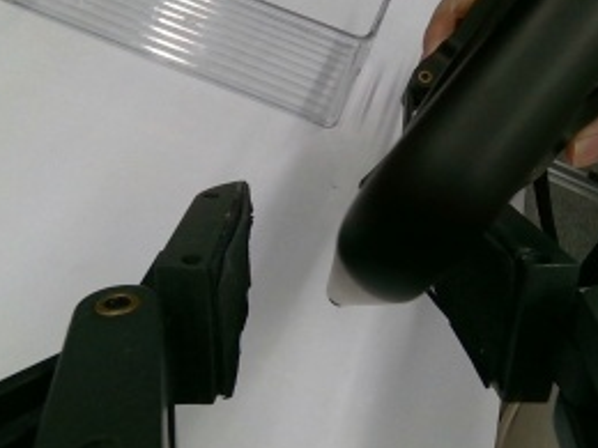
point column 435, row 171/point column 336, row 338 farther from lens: point column 336, row 338
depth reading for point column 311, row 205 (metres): 0.294
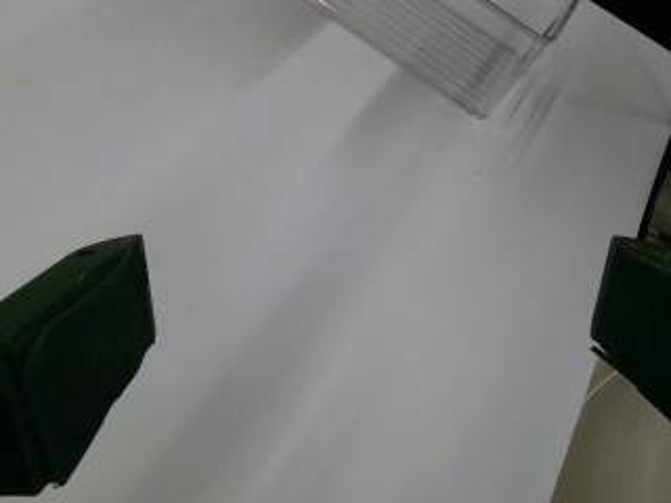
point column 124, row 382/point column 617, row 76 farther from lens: point column 617, row 76
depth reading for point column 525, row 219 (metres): 0.299
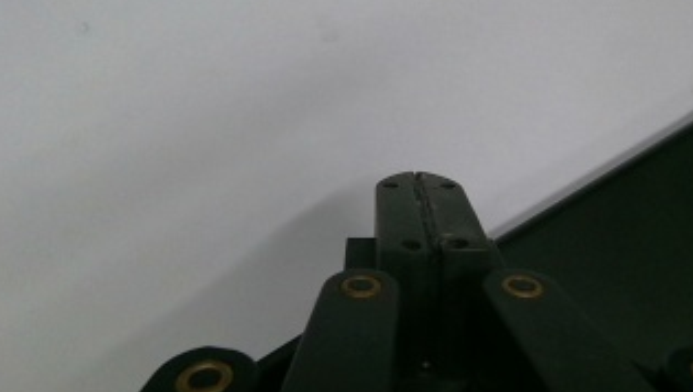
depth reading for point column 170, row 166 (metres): 0.120
